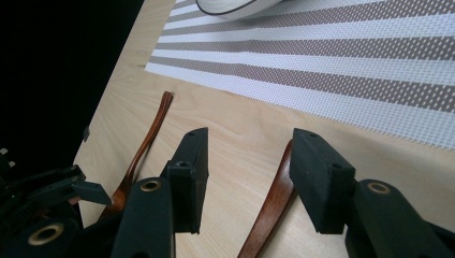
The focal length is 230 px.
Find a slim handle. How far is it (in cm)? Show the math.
Pixel: (276, 201)
Endpoints: (265, 199), (286, 208)
Apparent span = √((286 − 265)² + (208 − 199)²) = 23 px
Physical span ≈ 1.3 cm
Distance from the camera = focal length × physical span / apparent span = 230 × 1.3 / 23 = 13.0 cm
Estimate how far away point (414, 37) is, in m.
0.112
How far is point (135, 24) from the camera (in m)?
0.511
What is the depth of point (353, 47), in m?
0.132
